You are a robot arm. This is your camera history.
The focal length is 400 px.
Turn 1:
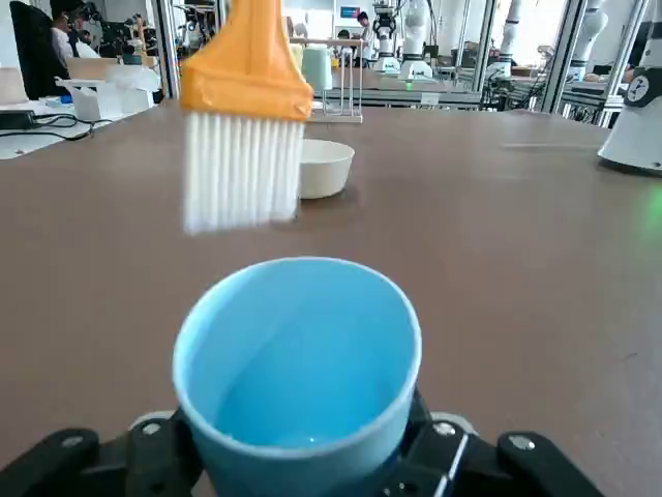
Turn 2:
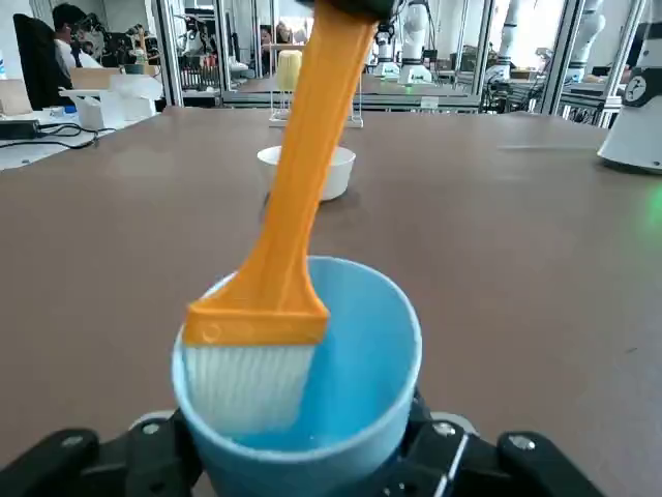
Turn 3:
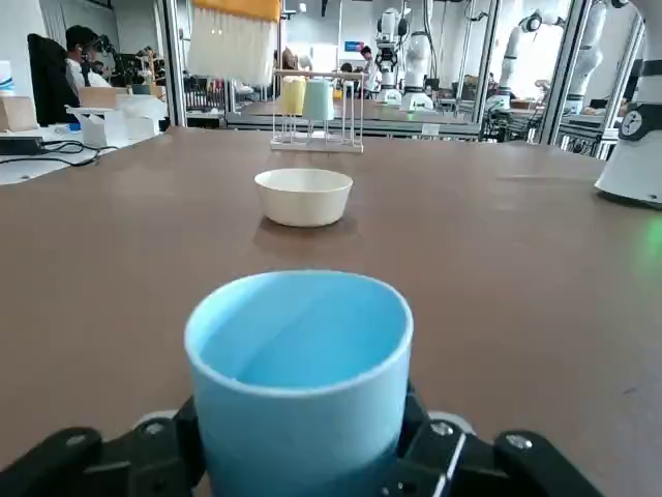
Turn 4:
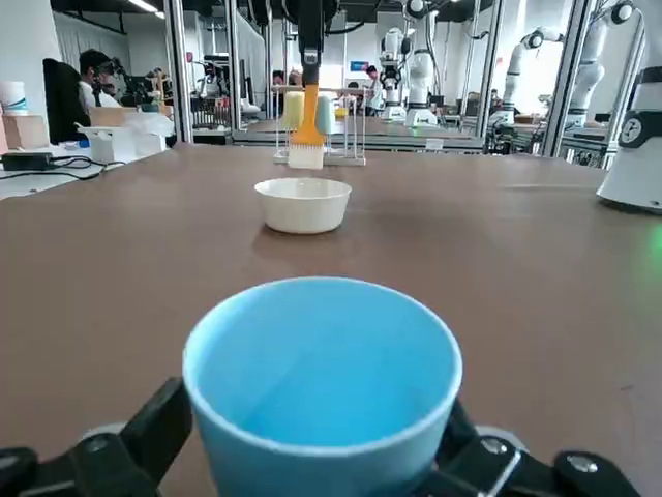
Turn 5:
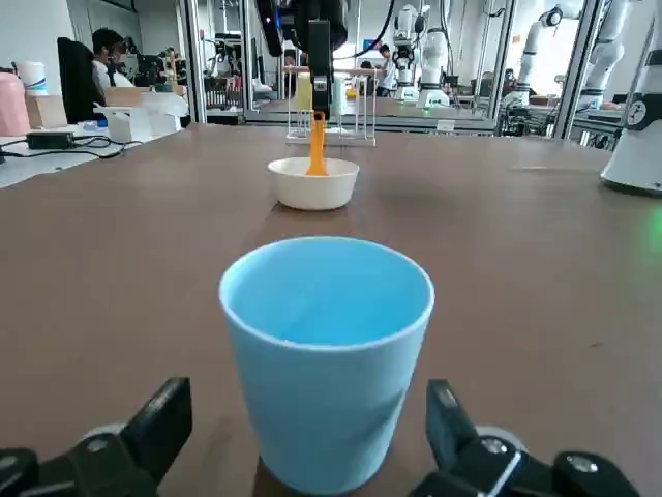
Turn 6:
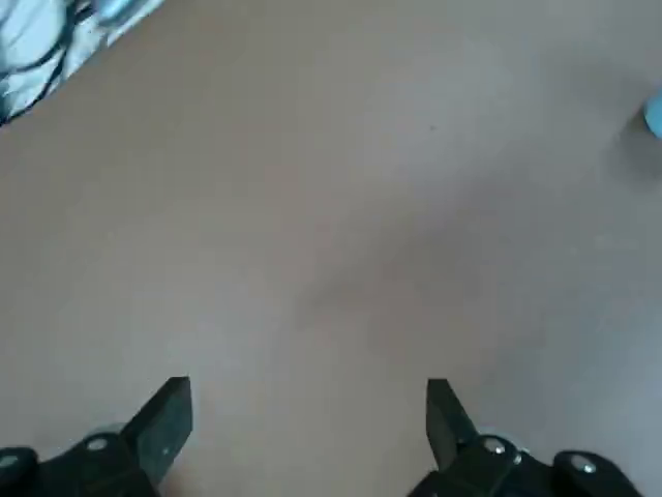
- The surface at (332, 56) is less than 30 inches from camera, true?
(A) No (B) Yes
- B
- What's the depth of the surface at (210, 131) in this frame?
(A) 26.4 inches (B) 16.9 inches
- B
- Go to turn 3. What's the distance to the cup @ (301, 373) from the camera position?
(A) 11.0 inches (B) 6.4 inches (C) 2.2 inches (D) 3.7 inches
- B
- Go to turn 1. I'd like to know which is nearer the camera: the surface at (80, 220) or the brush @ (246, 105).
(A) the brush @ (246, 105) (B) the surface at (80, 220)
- A
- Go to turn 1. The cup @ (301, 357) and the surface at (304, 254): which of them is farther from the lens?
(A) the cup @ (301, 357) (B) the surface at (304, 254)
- B
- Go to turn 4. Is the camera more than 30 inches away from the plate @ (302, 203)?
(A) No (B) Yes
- A
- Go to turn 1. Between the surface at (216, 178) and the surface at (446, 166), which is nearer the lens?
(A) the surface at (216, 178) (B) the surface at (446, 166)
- A
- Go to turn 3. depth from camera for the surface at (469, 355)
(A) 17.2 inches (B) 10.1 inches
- B
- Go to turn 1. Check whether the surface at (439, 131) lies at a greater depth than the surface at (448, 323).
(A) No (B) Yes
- B
